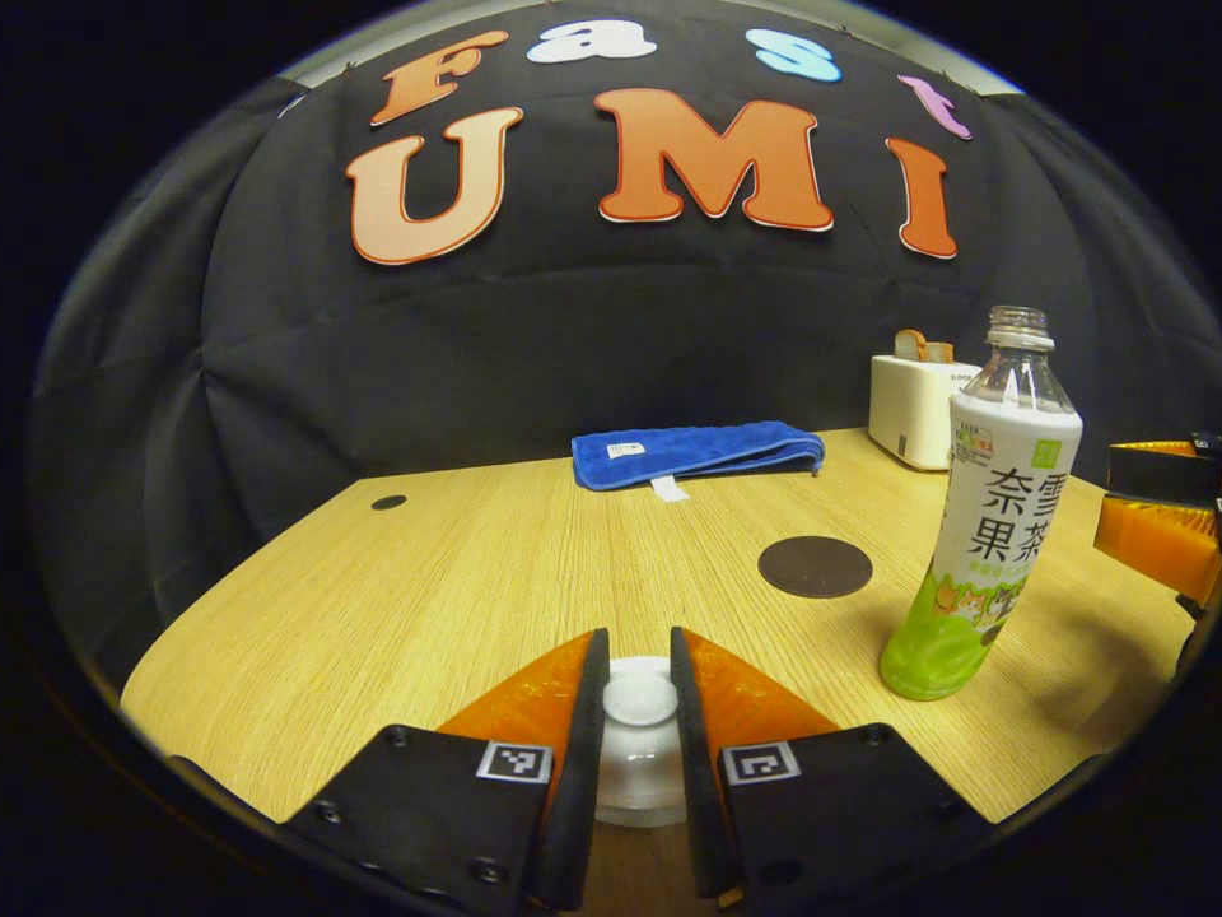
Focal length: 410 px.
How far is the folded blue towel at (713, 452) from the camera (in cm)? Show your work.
Real size: about 36.6 cm
Endpoints: (573, 464), (822, 443)
Size in the image = sqrt((822 - 573)^2 + (464 - 443)^2) = 250 px
Distance from the camera = focal length * real size / size in the image = 410 * 36.6 / 250 = 60.0 cm
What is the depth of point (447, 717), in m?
0.181
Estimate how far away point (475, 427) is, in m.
0.646
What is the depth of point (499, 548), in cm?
40.9
